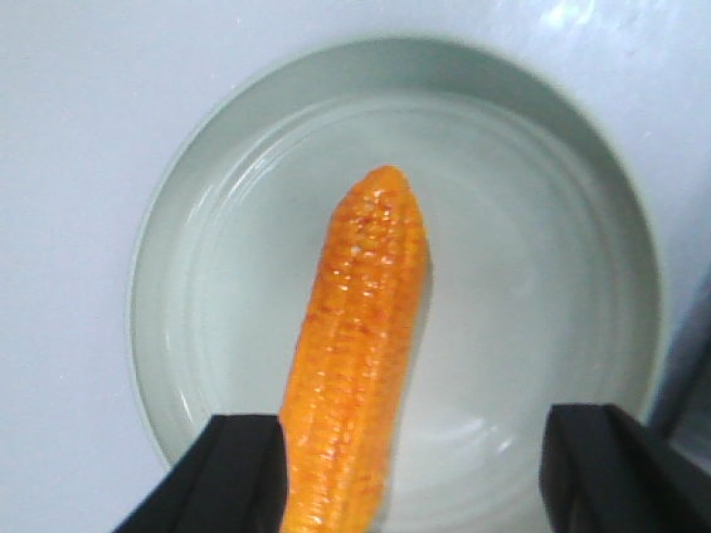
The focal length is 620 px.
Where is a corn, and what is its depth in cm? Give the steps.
Pixel: (350, 358)
Opposite edges: (296, 350), (406, 370)
Span in the image = √((406 - 296)² + (370 - 350)²) = 112 px
Actual span ≈ 3.7 cm
Depth = focal length · actual span / span in the image = 620 · 3.7 / 112 = 20.5 cm
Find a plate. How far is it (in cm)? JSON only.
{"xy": [541, 314], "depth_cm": 22.3}
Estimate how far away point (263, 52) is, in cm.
25.7
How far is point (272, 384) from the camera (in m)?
0.245
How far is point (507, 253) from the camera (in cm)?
22.6
